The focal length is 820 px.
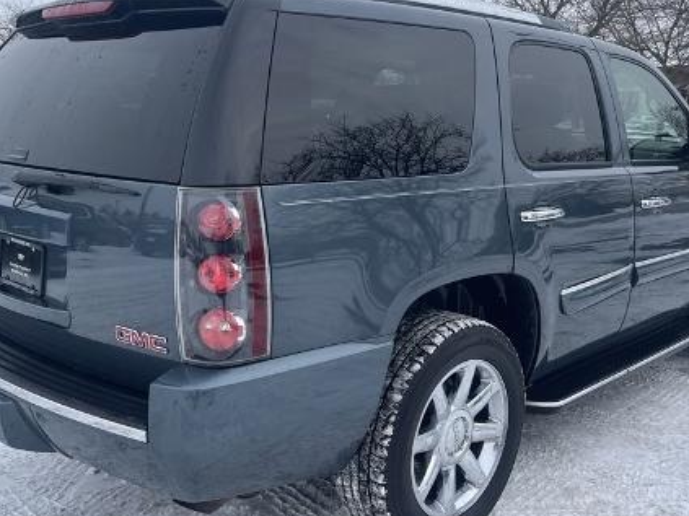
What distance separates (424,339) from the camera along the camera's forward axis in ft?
8.75

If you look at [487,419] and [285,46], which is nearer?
[285,46]

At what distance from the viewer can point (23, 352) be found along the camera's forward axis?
282 centimetres

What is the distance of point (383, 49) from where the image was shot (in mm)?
2661

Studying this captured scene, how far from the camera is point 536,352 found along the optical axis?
3.19 metres

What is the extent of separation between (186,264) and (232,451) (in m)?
0.52

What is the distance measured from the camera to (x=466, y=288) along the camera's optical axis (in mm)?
3062

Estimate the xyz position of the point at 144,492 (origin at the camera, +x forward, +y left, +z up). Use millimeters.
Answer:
(3283, 778, -912)

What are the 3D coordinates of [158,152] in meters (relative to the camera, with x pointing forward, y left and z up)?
(2.30, 0.51, 0.29)

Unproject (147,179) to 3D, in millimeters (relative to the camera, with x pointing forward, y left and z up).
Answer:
(2286, 541, 216)

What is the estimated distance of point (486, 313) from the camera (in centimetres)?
320

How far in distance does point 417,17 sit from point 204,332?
134cm

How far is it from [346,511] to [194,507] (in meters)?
0.80

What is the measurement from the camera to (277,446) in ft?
7.72

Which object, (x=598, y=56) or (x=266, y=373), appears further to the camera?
(x=598, y=56)

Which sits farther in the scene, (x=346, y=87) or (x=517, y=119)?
(x=517, y=119)

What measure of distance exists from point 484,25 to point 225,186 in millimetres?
1378

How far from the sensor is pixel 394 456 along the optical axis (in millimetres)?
2594

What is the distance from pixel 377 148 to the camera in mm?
2550

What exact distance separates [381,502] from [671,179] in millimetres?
2243

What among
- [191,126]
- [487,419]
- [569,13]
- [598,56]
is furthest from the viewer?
[569,13]

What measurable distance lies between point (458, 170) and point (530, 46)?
81 cm

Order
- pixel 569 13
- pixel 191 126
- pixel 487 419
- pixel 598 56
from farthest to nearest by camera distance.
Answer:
pixel 569 13 → pixel 598 56 → pixel 487 419 → pixel 191 126
